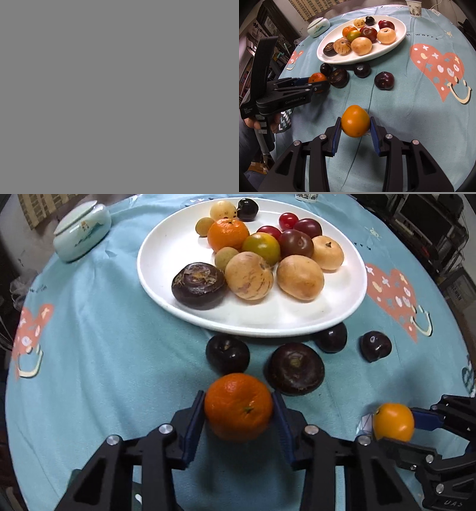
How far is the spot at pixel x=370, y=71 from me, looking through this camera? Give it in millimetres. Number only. 162
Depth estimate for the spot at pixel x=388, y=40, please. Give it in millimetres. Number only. 160
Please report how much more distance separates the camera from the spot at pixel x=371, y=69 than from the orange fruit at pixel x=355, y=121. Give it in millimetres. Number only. 71
